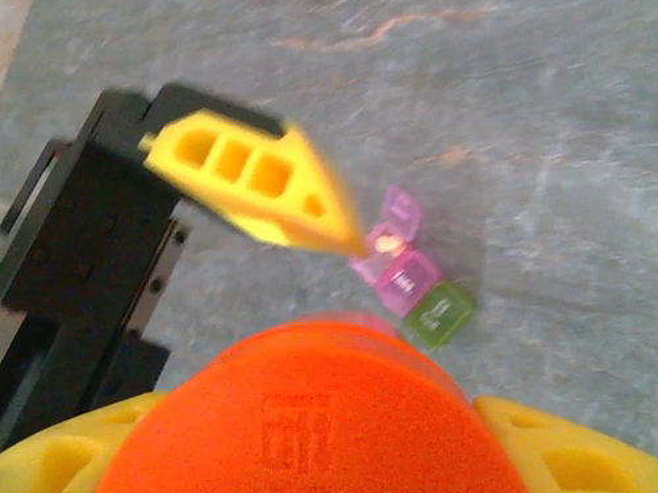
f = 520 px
The point at column 54, row 283 and the point at column 575, row 108: distance, in m?
0.303 metres.

The point at column 12, row 97 and the point at column 105, row 379: distance, in m?
0.566 metres.

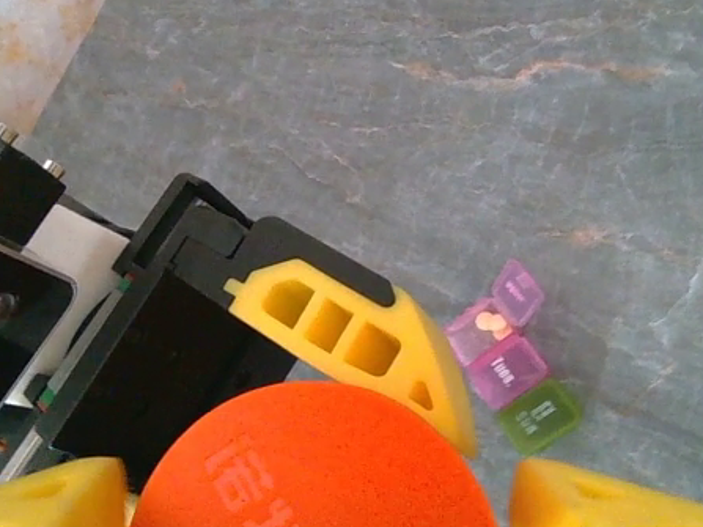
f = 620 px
The point at column 680, row 128 and the point at column 247, row 154: distance, in m?
0.309 metres.

The point at column 375, row 235 and the point at column 43, row 151: distance, in m?
0.421 metres.

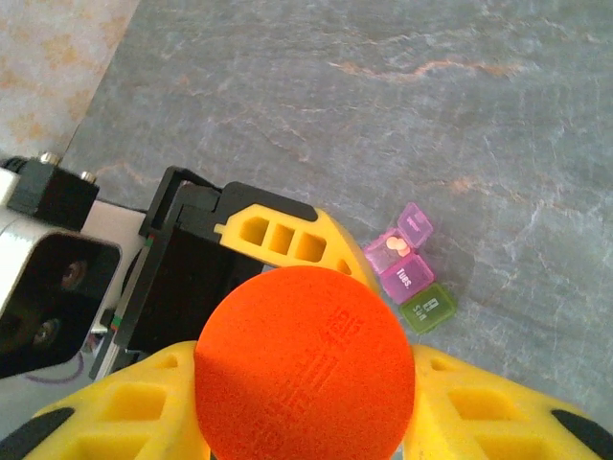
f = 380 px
The point at column 452, row 215 and the point at column 117, row 404: distance, in m?
0.301 metres.

The point at column 174, row 376 and the point at column 28, row 44: distance, in m?
0.697 metres.

